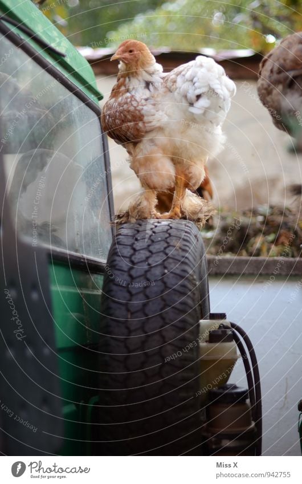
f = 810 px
**Can you estimate how wide the black tractor tire at (151, 339) actually is in cm?**
18 centimetres.

**Planning a pinch grasp on the brown and white chicken at (168, 127): how wide is it in cm?**
25 centimetres.

**What's the z-distance of the brown and white chicken at (168, 127) from the camera in cm?**
169 centimetres.

**How big is the white plastic container at (216, 355) along its longest side in cm?**
16 centimetres.

**How far away does the black tractor tire at (151, 339) sit from the point where this was shot in cm?**
145 centimetres.

**How far off is the brown and white chicken at (168, 127) from the black tractor tire at (151, 339) in cm?**
48 centimetres.

